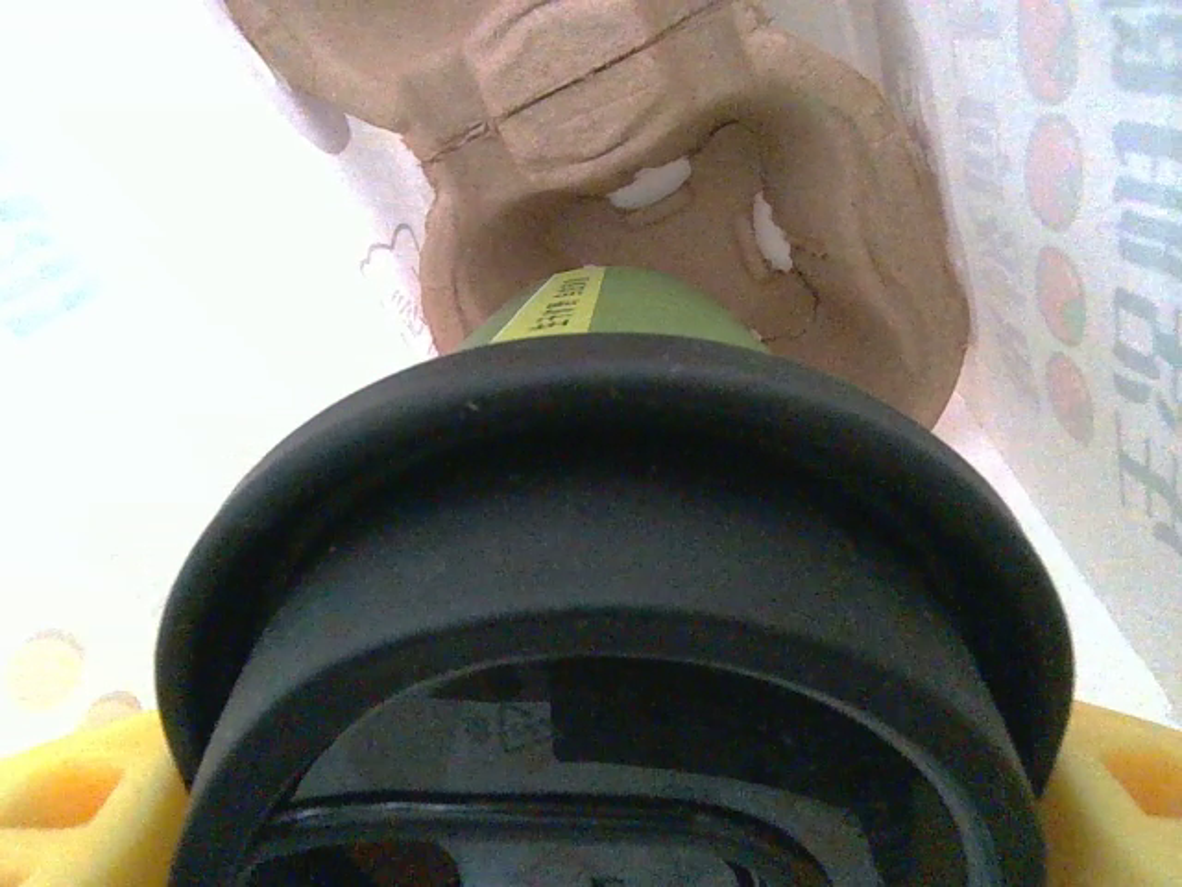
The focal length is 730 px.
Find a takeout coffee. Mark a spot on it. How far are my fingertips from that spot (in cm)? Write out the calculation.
Where the fingertips would meet: at (606, 720), depth ≈ 9.3 cm
Takeout coffee: at (610, 557), depth ≈ 5.9 cm
Ahead = object depth - fingertip depth = 5.9 - 9.3 = -3.4 cm
Right of the fingertips ≈ 0.0 cm
Down from the fingertips ≈ -2.6 cm
Straight-line distance = √(ahead² + right² + down²) = √((-3.4)² + 0.0² + (-2.6)²) = 4.3 cm
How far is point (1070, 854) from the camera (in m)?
0.067
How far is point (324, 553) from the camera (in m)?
0.070
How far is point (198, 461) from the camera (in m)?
0.240
